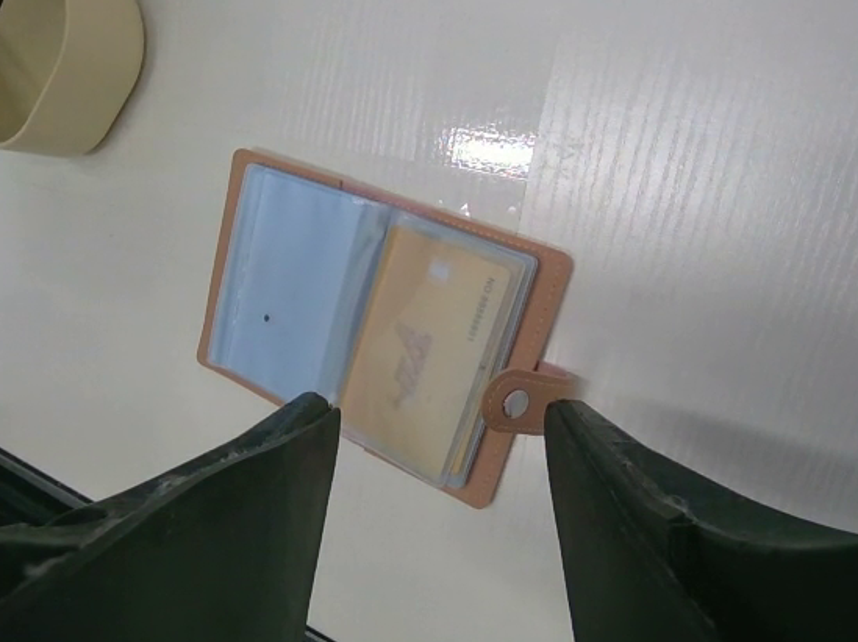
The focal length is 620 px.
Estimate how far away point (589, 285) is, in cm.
21.5
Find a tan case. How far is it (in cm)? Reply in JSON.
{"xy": [544, 383], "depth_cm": 20.3}
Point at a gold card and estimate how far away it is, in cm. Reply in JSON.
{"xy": [441, 291], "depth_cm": 23.5}
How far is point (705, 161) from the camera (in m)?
0.196
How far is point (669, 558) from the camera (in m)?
0.069
